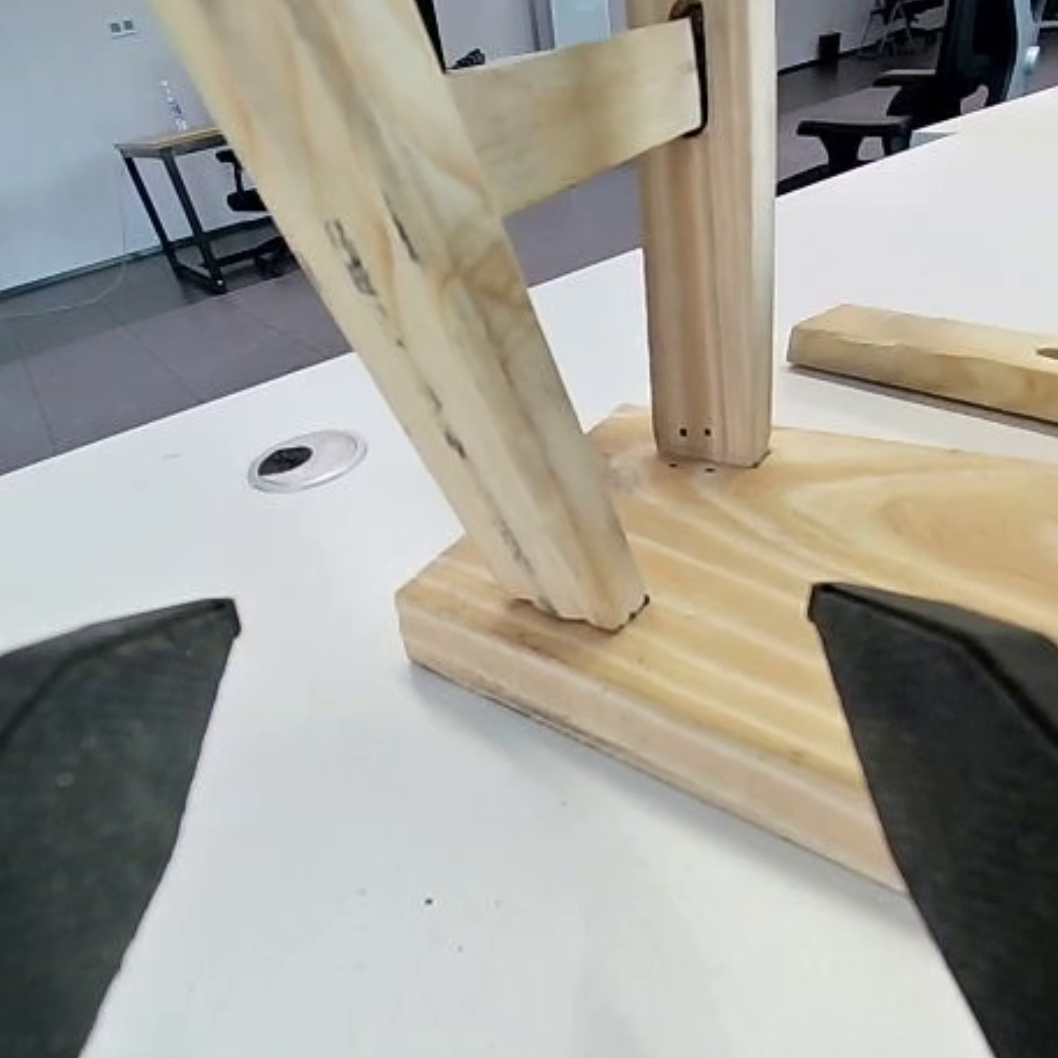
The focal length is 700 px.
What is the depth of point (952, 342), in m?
0.314
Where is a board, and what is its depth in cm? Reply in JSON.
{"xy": [711, 692], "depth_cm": 17.2}
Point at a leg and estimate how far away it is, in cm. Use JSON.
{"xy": [344, 124], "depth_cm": 11.7}
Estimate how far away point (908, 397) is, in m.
0.326
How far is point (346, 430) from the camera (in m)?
0.400
